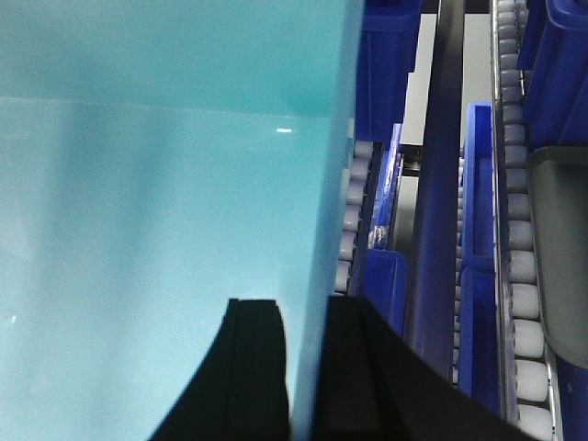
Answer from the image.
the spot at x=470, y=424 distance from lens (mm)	66
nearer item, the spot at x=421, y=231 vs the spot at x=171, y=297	spot at x=171, y=297
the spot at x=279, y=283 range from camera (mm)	219
